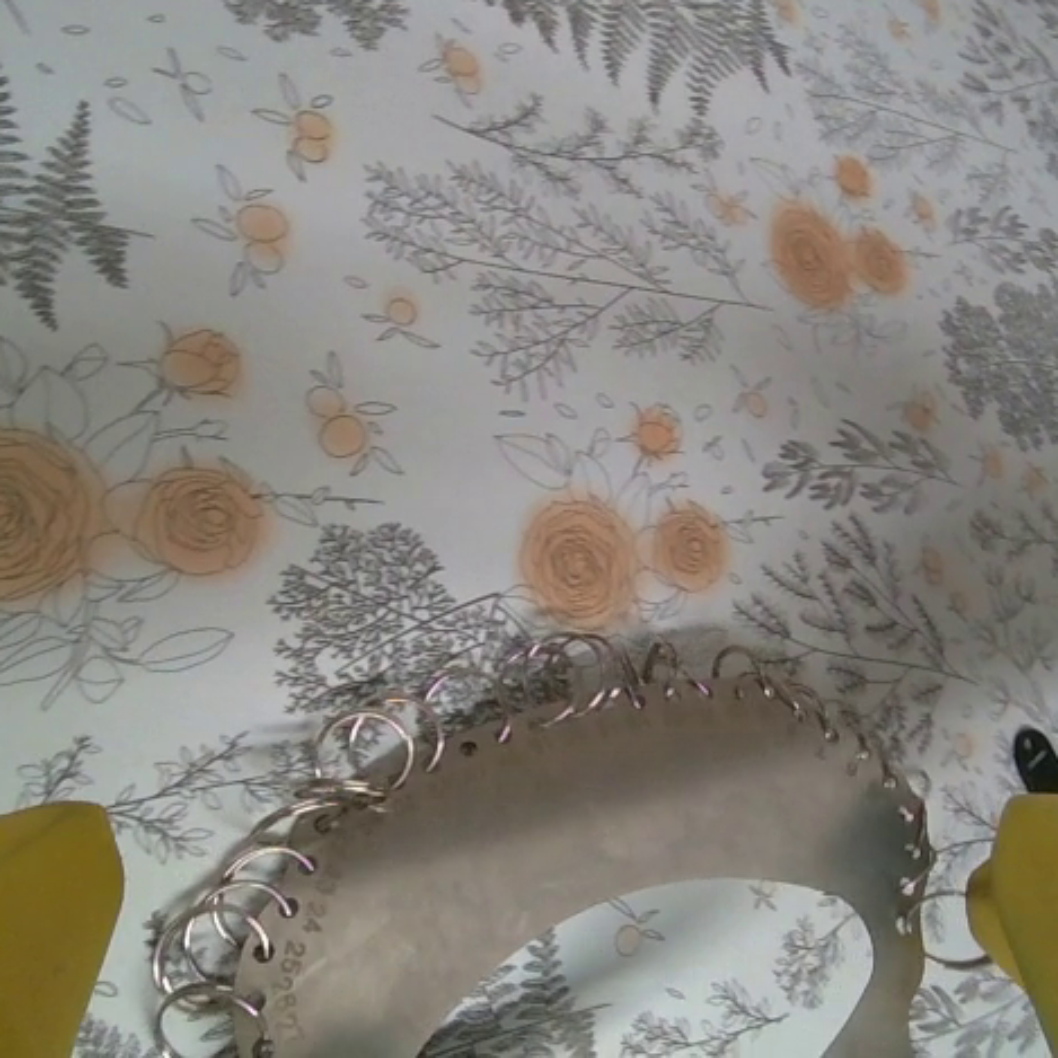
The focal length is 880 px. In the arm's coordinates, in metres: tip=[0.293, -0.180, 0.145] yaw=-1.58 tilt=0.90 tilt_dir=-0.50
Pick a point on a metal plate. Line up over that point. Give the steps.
Metal plate: at (616, 799)
Spot straight below the gripper: (264, 819)
Gap right in the image ≈ 0.089 m
Gap up in the image ≈ 0.004 m
Image right, in the arm's axes = (cos(yaw), sin(yaw)) = (cos(-1.58), sin(-1.58)) = (-0.009, -1.000)
Image up, in the arm's axes = (-sin(yaw), cos(yaw)) = (1.000, -0.009)
Move = gap right × image right + gap up × image up = 0.089 × (-0.009, -1.000) + 0.004 × (1.000, -0.009) = (0.003, -0.089) m
New position = tip + move = (0.293, -0.180) + (0.003, -0.089) = (0.296, -0.269) m
Distance to move = √(0.003² + (-0.089)²) = 0.089 m
Lined up to begin with (within 0.02 m)? 0.089 ≥ 0.02, so no
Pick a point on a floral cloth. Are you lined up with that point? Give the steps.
Floral cloth: at (292, 341)
Spot straight below the gripper: (264, 819)
Gap right in the image ≈ -0.004 m
Gap up in the image ≈ 0.119 m
Image right, in the arm's axes = (cos(yaw), sin(yaw)) = (cos(-1.58), sin(-1.58)) = (-0.009, -1.000)
Image up, in the arm's axes = (-sin(yaw), cos(yaw)) = (1.000, -0.009)
Move = gap right × image right + gap up × image up = -0.004 × (-0.009, -1.000) + 0.119 × (1.000, -0.009) = (0.119, 0.003) m
New position = tip + move = (0.293, -0.180) + (0.119, 0.003) = (0.412, -0.177) m
Distance to move = √(0.119² + 0.003²) = 0.119 m
Lined up (within 0.02 m)? 0.119 ≥ 0.02, so no
